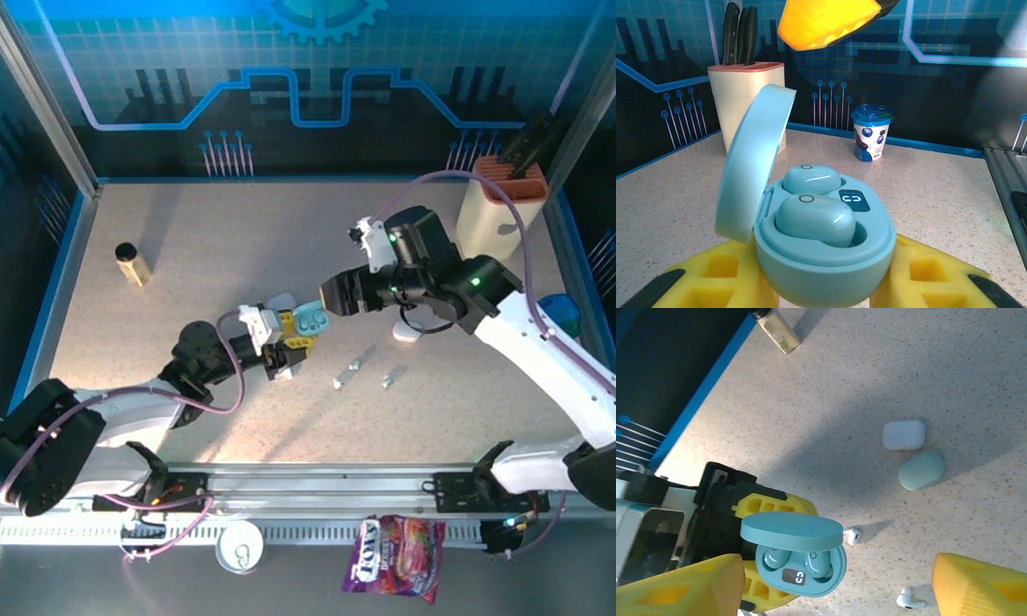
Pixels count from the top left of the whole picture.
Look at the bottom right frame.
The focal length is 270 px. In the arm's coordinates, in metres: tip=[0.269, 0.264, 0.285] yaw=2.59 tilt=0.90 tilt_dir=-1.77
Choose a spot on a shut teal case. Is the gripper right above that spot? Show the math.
Shut teal case: at (921, 471)
Going straight down, the gripper lands at: (925, 568)
Gap right in the picture ≈ 0.012 m
Gap up in the picture ≈ 0.116 m
Picture right, in the arm's axes = (cos(yaw), sin(yaw)) = (cos(2.59), sin(2.59)) = (-0.852, 0.524)
Picture up, in the arm's axes = (-sin(yaw), cos(yaw)) = (-0.524, -0.852)
Move = gap right × picture right + gap up × picture up = 0.012 × (-0.852, 0.524) + 0.116 × (-0.524, -0.852) = (-0.071, -0.093) m
Goal = tip + move = (0.269, 0.264) + (-0.071, -0.093) = (0.198, 0.171) m
Distance to move = √((-0.071)² + (-0.093)²) = 0.117 m
Lined up (within 0.02 m)? 0.117 ≥ 0.02, so no
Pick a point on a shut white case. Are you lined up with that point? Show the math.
Shut white case: at (904, 434)
Going straight down, the gripper lands at: (925, 568)
Gap right in the picture ≈ -0.004 m
Gap up in the picture ≈ 0.175 m
Picture right, in the arm's axes = (cos(yaw), sin(yaw)) = (cos(2.59), sin(2.59)) = (-0.852, 0.524)
Picture up, in the arm's axes = (-sin(yaw), cos(yaw)) = (-0.524, -0.852)
Move = gap right × picture right + gap up × picture up = -0.004 × (-0.852, 0.524) + 0.175 × (-0.524, -0.852) = (-0.088, -0.151) m
Goal = tip + move = (0.269, 0.264) + (-0.088, -0.151) = (0.181, 0.113) m
Distance to move = √((-0.088)² + (-0.151)²) = 0.175 m
Lined up (within 0.02 m)? 0.175 ≥ 0.02, so no
